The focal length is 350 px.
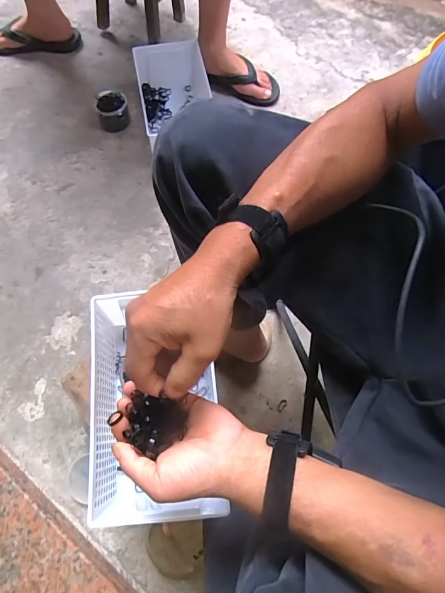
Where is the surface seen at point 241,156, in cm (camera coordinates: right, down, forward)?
(1.3, -13.4, 34.2)

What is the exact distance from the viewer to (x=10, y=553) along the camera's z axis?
0.52 m

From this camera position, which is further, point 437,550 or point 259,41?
point 259,41

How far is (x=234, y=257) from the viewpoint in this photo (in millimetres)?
282

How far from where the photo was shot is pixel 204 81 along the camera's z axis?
103.1 cm

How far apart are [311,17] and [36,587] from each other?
5.541 feet

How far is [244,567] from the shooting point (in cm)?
33.8

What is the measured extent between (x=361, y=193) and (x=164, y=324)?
231 mm

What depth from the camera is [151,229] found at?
2.724 feet

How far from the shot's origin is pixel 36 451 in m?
0.63

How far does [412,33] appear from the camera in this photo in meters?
1.28

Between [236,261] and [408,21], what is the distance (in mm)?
1539

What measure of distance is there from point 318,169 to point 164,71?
0.84 meters

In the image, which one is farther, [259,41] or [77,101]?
[259,41]

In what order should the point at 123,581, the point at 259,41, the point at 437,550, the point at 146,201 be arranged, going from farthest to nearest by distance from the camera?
the point at 259,41 → the point at 146,201 → the point at 123,581 → the point at 437,550

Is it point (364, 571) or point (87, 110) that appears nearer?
point (364, 571)

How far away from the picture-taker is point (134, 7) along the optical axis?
115.8 centimetres

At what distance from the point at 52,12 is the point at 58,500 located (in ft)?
3.84

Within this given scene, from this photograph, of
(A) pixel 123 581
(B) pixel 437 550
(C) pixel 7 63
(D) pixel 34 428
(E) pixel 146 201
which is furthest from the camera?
(C) pixel 7 63

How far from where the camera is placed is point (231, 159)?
0.34 meters

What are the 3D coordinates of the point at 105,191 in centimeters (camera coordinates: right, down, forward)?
(-30.1, -26.1, 85.1)

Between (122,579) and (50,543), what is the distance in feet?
0.43

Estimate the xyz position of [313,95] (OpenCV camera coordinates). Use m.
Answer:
(0.247, -0.574, 1.054)
